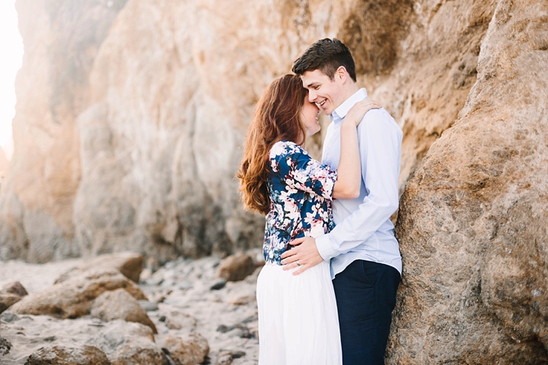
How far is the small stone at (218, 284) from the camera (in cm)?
791.4
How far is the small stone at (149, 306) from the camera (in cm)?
630.1
